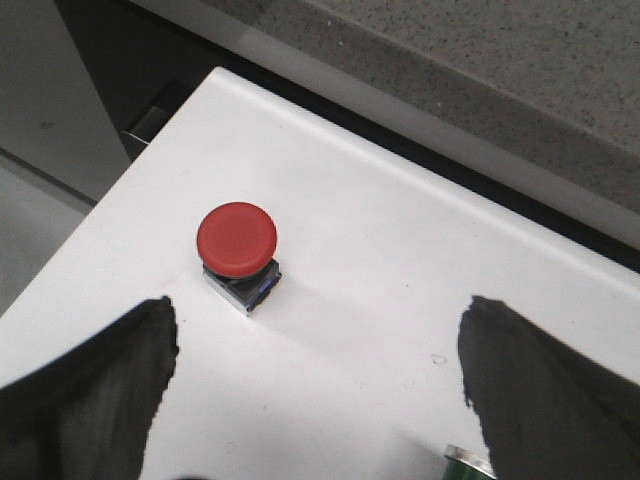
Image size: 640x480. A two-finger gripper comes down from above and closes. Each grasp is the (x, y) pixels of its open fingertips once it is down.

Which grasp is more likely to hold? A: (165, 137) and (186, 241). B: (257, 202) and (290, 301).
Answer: B

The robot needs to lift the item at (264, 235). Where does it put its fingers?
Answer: [[181, 269], [295, 250]]

